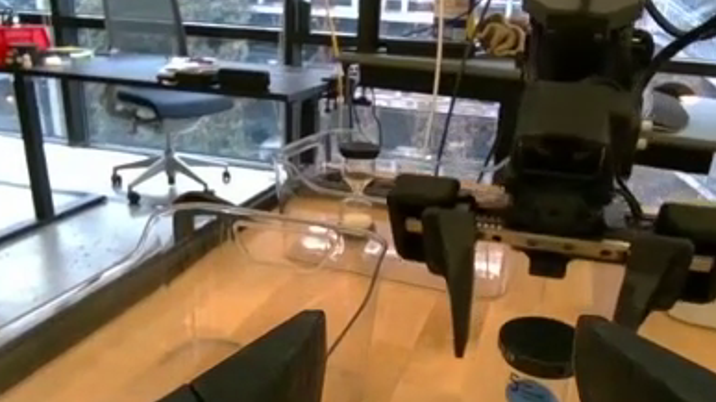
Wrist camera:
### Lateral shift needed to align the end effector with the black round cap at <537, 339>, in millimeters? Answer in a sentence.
Measured sideways from the fingers, the position of the black round cap at <537, 339> is 64 millimeters to the right.

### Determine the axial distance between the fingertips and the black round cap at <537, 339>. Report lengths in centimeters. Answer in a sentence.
In the pointing direction, the distance still to close between the jaws and the black round cap at <537, 339> is 17.4 centimeters.

